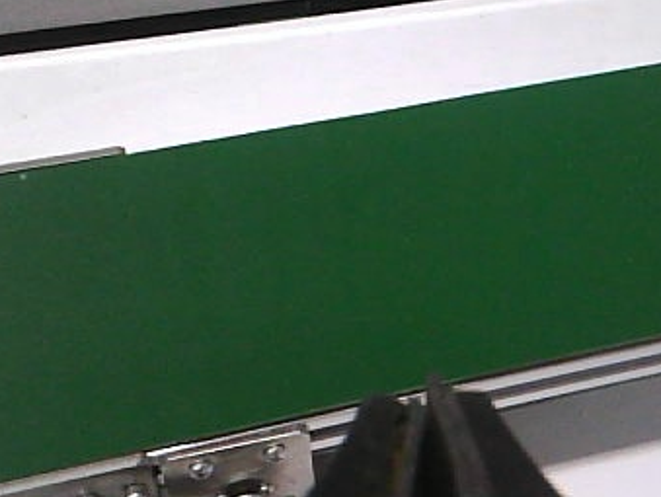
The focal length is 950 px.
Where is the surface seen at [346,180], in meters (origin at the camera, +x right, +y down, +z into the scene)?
(0.007, -0.028, 0.399)

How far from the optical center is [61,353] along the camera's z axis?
348 mm

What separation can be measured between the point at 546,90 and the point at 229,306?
0.592 feet

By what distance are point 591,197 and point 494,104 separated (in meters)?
0.071

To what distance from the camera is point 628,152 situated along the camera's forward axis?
39.8 centimetres

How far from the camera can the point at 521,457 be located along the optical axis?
0.316 ft

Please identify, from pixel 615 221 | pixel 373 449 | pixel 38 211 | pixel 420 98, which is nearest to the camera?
pixel 373 449

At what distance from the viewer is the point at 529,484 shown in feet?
0.297

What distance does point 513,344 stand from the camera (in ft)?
1.102

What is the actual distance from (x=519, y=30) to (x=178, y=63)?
20.5cm

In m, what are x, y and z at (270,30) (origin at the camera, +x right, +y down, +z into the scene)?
(-0.037, -0.134, 0.590)

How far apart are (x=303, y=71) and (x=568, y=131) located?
20.0cm

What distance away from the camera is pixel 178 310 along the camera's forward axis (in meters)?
0.358

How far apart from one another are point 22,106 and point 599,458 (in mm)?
367

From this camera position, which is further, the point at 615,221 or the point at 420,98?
the point at 420,98

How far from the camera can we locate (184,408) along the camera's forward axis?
0.328m

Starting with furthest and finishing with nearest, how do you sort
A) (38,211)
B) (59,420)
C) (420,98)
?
(420,98) → (38,211) → (59,420)

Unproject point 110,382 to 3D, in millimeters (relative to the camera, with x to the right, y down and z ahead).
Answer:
(-75, 46, 338)

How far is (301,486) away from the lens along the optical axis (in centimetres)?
34.2

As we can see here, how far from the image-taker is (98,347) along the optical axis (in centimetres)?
34.9

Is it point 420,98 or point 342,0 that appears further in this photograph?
point 342,0

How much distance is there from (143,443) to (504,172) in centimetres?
18.0

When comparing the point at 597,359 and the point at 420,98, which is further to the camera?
the point at 420,98
